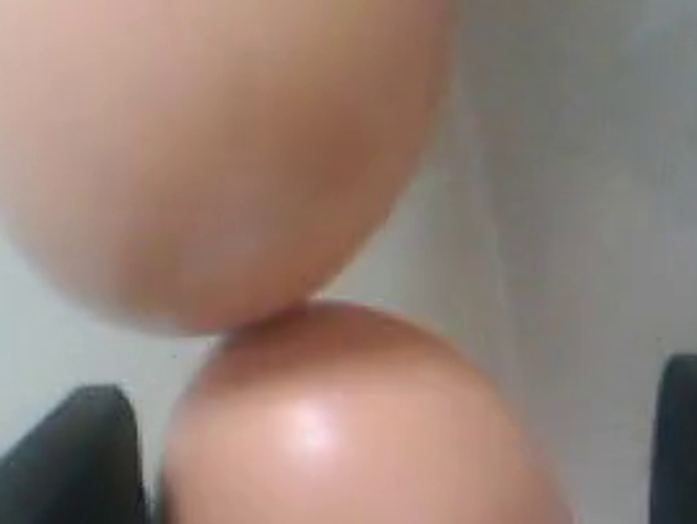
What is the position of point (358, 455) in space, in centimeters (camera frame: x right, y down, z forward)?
(0.1, 1.7, 11.0)

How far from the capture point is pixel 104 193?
10.3 cm

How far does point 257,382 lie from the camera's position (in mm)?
117

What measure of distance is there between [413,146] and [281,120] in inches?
0.55

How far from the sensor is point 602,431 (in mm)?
157

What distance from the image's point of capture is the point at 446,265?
0.162 metres

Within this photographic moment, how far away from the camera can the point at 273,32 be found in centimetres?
9.7

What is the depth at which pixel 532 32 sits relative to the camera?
0.139 meters

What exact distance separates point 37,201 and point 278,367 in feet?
0.088

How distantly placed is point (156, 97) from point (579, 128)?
5.9cm

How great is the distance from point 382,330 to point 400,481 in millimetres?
17

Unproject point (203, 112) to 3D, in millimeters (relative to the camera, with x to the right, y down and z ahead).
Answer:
(-11, -12, 98)

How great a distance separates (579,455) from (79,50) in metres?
0.089

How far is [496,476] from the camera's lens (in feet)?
0.364

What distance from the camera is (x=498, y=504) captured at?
0.360 feet

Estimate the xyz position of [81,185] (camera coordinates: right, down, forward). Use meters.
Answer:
(-0.021, -0.006, 0.103)

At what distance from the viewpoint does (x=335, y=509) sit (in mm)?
108
